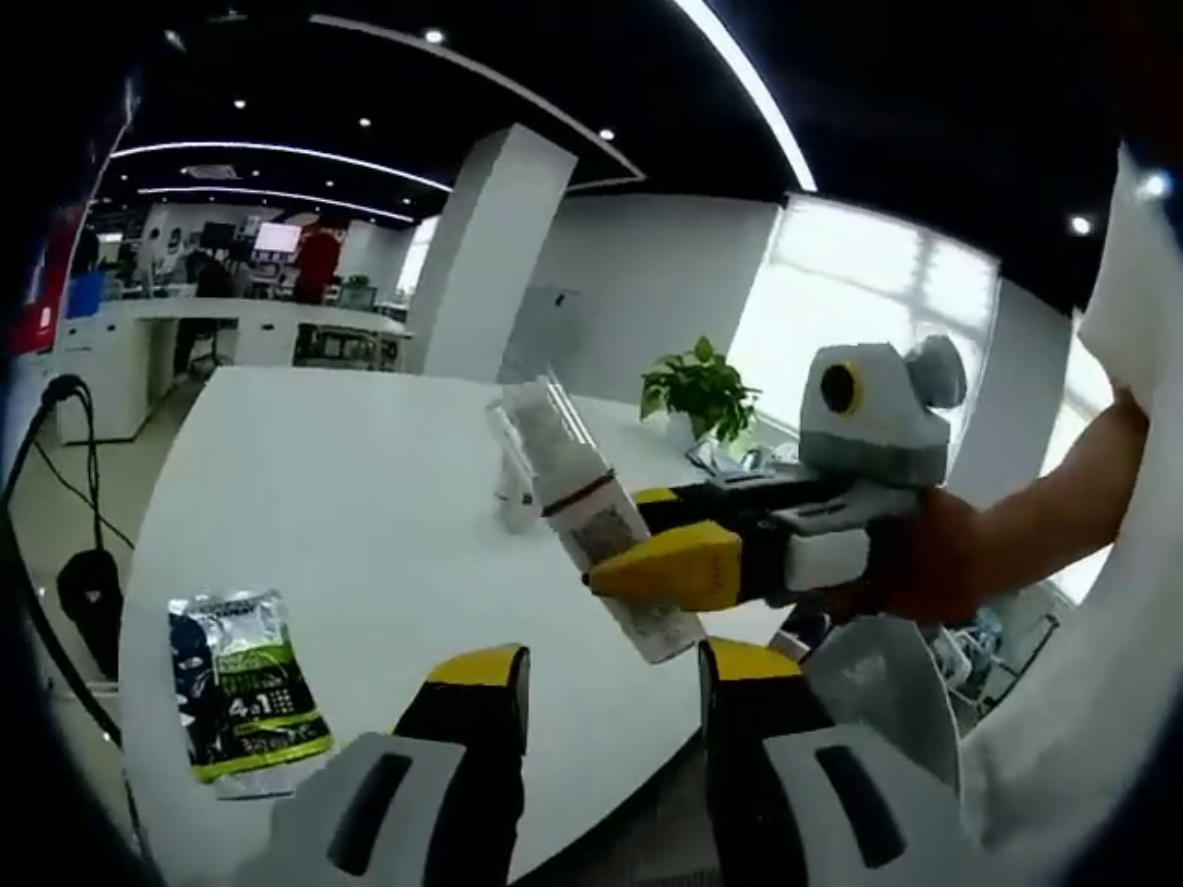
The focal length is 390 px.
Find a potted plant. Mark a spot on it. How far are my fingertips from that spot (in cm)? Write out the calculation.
Where the fingertips would meet: at (601, 616), depth ≈ 12.4 cm
Potted plant: at (697, 388), depth ≈ 115.3 cm
Forward = object depth − fingertip depth = 115.3 − 12.4 = 102.9 cm
Right of the fingertips ≈ 27.3 cm
Down from the fingertips ≈ -28.4 cm
Straight-line distance = √(forward² + right² + down²) = √(102.9² + 27.3² + (-28.4)²) = 110.2 cm
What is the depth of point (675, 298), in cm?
266.3
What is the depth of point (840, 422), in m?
0.153
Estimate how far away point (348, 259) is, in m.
4.100
